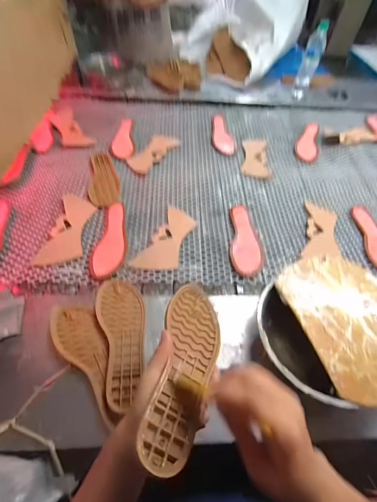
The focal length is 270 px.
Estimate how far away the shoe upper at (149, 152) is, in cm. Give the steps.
Edges: (133, 172), (174, 137)
True size ≈ 17.1 cm
Size in the image = √((174 − 133)² + (172 − 137)²) = 54 px
Distance from the camera = focal length × true size / size in the image = 270 × 17.1 / 54 = 85.5 cm
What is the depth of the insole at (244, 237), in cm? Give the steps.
Edges: (234, 206), (252, 277)
True size ≈ 17.8 cm
Size in the image = √((252 − 234)² + (277 − 206)²) = 73 px
Distance from the camera = focal length × true size / size in the image = 270 × 17.8 / 73 = 65.8 cm
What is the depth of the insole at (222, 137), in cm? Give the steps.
Edges: (213, 116), (231, 155)
True size ≈ 15.3 cm
Size in the image = √((231 − 213)² + (155 − 116)²) = 43 px
Distance from the camera = focal length × true size / size in the image = 270 × 15.3 / 43 = 96.1 cm
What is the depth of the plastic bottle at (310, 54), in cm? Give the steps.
Edges: (326, 18), (295, 98)
True size ≈ 33.0 cm
Size in the image = √((326 − 295)² + (98 − 18)²) = 86 px
Distance from the camera = focal length × true size / size in the image = 270 × 33.0 / 86 = 103.6 cm
